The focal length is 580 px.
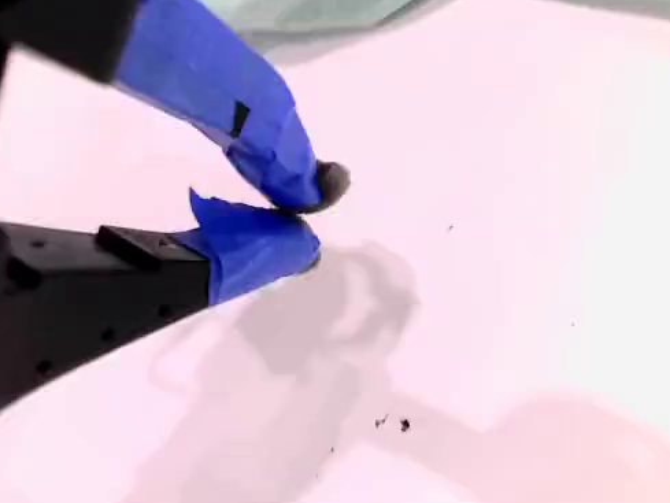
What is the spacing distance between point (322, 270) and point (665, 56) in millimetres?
112

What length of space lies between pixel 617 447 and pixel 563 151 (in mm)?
81

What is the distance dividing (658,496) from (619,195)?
0.250 ft

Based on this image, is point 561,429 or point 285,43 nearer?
point 561,429

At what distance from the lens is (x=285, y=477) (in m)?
0.180

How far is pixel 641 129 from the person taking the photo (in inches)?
5.62

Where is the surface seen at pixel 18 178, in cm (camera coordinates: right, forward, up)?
(-13.6, 26.8, 3.5)

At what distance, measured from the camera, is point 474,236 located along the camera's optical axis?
163 millimetres

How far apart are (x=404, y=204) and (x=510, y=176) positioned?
0.106 feet

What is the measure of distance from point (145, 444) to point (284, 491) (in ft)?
0.197

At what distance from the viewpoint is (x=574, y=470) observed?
0.139 metres

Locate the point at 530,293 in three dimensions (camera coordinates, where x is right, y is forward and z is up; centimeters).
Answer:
(5.2, 15.2, -1.2)

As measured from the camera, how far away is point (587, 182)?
148 mm

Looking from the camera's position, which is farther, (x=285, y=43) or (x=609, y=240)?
(x=285, y=43)

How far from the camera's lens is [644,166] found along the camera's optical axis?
0.464 feet

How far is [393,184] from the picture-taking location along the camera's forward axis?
0.583 feet

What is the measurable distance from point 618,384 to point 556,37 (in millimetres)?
99

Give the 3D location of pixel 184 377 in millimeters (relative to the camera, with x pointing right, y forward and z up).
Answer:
(-52, 208, -48)

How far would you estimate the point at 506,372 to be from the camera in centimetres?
15.1

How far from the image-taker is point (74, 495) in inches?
8.86
